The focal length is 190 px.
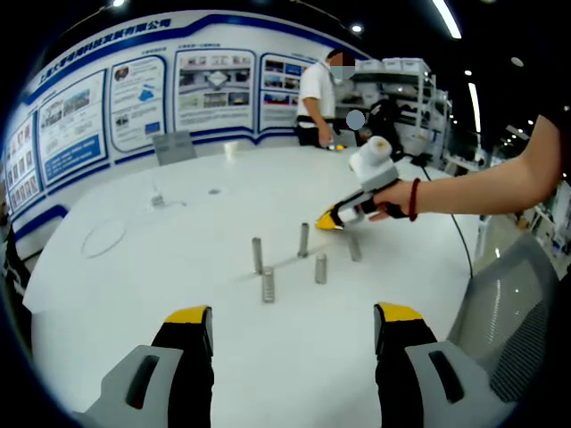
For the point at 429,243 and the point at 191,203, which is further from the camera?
the point at 191,203

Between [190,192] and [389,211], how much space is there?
1.736 feet

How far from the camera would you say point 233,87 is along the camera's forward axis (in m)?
1.740

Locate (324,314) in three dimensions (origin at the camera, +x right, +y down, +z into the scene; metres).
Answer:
(0.042, 0.117, 0.207)

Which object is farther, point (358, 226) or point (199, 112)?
point (199, 112)

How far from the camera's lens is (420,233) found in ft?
1.198

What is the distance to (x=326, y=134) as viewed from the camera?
3.946ft

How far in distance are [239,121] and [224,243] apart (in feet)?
7.021

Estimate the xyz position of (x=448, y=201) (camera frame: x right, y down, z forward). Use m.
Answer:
(0.220, -0.024, 0.194)

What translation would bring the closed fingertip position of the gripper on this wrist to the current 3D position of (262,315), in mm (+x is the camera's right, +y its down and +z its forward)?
(-36, 57, 88)

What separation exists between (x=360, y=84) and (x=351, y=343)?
137.16 inches

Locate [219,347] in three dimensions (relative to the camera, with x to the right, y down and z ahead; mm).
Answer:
(-76, 139, 160)

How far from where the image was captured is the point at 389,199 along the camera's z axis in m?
0.269

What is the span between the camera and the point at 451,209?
0.642ft

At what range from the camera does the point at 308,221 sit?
1.300 ft

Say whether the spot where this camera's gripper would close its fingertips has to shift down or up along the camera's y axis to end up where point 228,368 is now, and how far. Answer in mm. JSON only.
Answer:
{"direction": "down", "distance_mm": 94}

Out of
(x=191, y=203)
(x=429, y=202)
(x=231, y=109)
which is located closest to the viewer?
(x=429, y=202)

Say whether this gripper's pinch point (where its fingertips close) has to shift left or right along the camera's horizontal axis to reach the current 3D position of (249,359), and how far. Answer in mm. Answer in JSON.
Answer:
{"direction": "left", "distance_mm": 45}

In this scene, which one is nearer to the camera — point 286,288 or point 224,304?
point 224,304

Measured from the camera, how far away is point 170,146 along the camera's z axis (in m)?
1.478

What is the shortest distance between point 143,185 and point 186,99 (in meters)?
1.589

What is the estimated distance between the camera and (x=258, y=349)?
0.163 metres

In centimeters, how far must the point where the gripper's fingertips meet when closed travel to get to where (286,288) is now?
13.2

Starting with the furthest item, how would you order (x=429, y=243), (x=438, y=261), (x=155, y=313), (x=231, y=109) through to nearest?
(x=231, y=109) → (x=429, y=243) → (x=438, y=261) → (x=155, y=313)

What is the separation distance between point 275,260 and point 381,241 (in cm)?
21.0

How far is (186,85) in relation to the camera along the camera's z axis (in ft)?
4.706

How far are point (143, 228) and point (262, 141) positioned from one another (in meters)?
2.231
